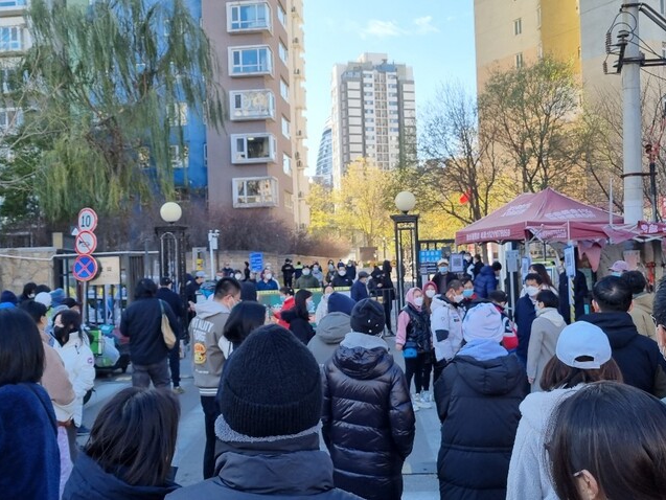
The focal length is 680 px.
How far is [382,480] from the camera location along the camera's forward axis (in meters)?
4.41

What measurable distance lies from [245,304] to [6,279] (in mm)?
17257

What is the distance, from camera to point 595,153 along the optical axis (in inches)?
1186

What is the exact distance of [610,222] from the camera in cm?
1120

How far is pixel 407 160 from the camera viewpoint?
33.8m

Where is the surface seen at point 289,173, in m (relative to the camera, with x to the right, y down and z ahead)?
(-3.36, -5.87, 52.15)

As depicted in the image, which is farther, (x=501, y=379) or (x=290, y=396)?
(x=501, y=379)

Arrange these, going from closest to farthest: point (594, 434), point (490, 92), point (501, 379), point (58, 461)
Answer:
point (594, 434), point (58, 461), point (501, 379), point (490, 92)

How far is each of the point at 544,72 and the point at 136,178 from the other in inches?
730

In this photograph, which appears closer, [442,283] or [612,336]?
[612,336]

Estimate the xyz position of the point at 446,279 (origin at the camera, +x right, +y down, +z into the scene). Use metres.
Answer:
(2.61, 0.68, 15.70)

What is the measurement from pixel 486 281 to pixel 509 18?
36431mm

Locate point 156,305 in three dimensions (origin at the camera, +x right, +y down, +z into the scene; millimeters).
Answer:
(-2199, 696, 8475)

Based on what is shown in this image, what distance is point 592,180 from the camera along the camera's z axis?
30.8 meters

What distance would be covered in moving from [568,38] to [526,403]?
46.9 meters

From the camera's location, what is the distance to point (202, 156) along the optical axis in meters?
47.9

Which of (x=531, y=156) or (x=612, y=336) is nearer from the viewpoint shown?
(x=612, y=336)

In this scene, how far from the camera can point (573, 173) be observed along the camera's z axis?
3201 centimetres

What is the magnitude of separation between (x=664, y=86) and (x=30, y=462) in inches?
1055

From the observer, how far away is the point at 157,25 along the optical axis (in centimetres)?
2775

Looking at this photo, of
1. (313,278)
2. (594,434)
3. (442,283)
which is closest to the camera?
(594,434)

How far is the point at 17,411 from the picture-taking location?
302 centimetres

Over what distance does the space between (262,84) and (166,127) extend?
20.9 m
